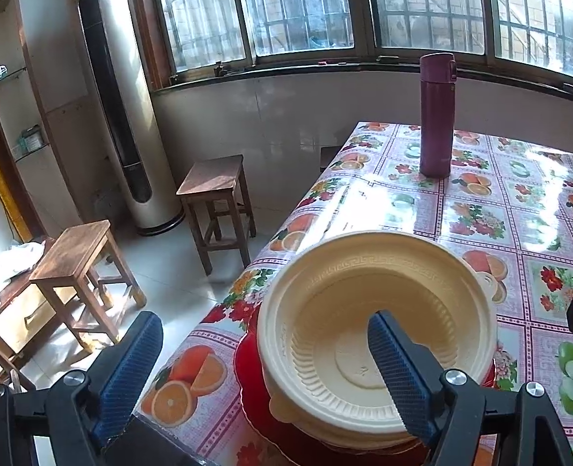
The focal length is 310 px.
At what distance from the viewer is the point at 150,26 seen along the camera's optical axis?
4.897ft

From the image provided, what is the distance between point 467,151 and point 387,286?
554mm

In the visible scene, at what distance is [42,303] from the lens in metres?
1.10

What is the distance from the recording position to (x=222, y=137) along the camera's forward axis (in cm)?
176.3

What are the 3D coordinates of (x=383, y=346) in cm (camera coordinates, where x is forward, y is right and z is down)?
(10.0, 3.5, 3.9)

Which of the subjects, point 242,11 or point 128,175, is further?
point 128,175

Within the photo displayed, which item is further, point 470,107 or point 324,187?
point 470,107

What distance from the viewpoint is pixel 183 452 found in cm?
18.6

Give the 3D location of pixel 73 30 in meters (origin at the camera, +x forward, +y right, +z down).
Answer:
(1.194, -1.229, -1.201)

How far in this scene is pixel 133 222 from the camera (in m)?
2.04

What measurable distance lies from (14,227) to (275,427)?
6.193 ft

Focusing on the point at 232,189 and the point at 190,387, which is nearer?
the point at 190,387

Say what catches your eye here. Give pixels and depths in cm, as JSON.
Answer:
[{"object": "purple flask", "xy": [437, 113], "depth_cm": 44.8}, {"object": "tall white air conditioner", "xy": [115, 102], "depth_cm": 141.7}, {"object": "table", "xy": [529, 223], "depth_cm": 36.6}, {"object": "cream plastic bowl", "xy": [344, 302], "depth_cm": 21.2}]

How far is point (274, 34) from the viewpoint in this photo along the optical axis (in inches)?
58.14

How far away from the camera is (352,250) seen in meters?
0.21

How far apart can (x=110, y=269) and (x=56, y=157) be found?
736mm

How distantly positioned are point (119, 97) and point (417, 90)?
5.027 feet

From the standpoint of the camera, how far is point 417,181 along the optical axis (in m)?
0.51
